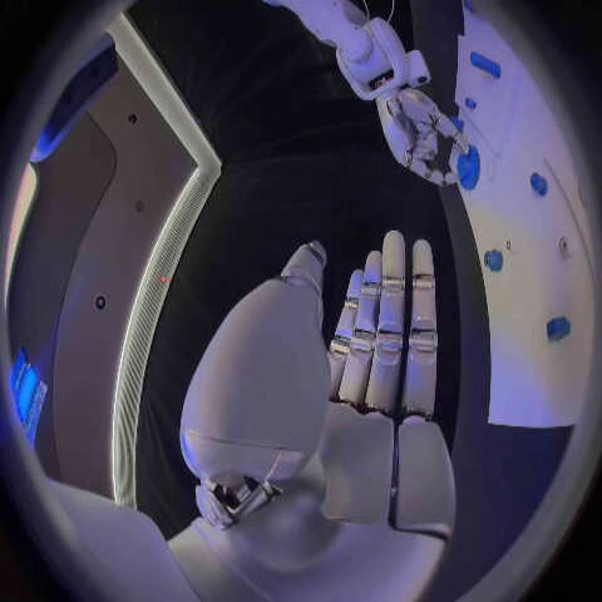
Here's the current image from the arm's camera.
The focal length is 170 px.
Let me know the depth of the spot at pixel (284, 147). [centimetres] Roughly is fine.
122
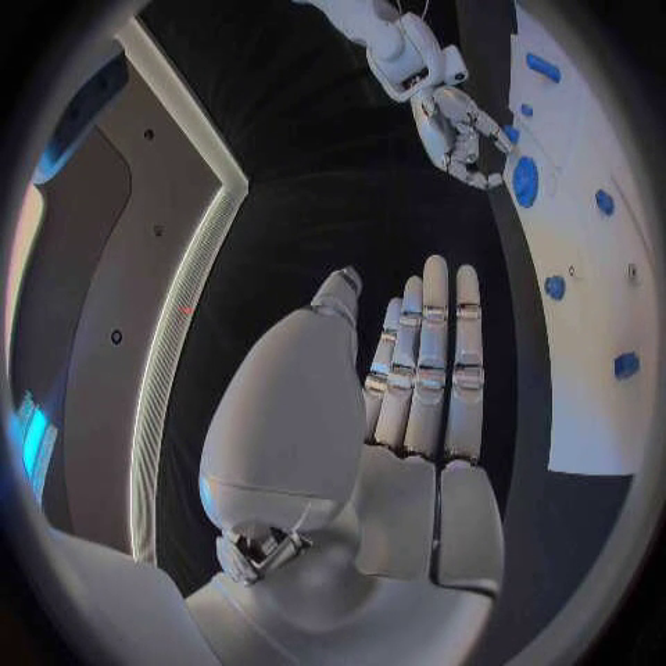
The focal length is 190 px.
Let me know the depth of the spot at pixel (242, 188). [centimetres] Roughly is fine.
139
